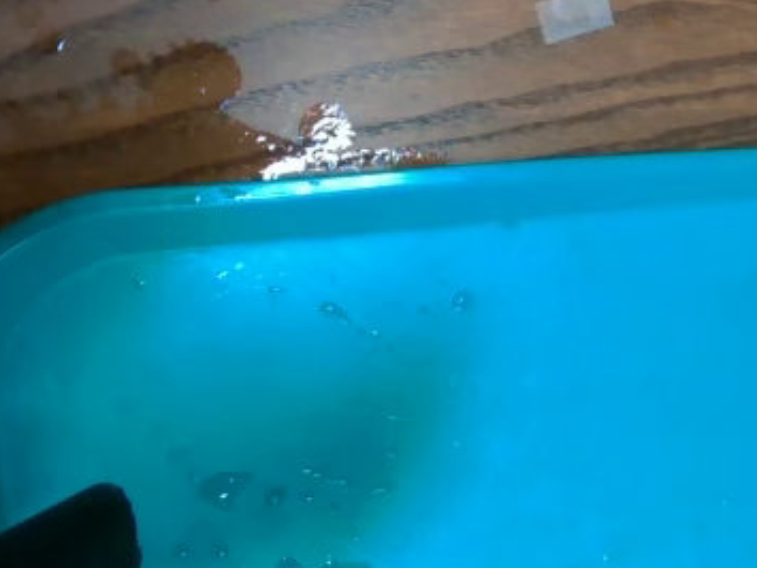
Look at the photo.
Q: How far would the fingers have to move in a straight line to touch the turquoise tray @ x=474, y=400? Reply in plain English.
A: The gap from the gripper tips to the turquoise tray is around 10.5 cm.
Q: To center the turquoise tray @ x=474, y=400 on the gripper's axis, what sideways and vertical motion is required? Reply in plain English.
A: In the end effector's frame, pointing the fingers straight at the turquoise tray @ x=474, y=400 calls for a shift of 0.2 cm right and 4.8 cm down.
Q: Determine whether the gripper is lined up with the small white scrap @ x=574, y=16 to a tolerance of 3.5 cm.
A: no
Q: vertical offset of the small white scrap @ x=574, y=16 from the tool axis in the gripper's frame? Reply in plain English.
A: The up/down offset of the small white scrap @ x=574, y=16 from the tool axis, in gripper coordinates, is 5.2 cm up.
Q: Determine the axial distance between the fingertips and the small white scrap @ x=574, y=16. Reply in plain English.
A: The forward offset of the small white scrap @ x=574, y=16 from the gripper's fingertips along the gripper's axis is 14.8 cm.
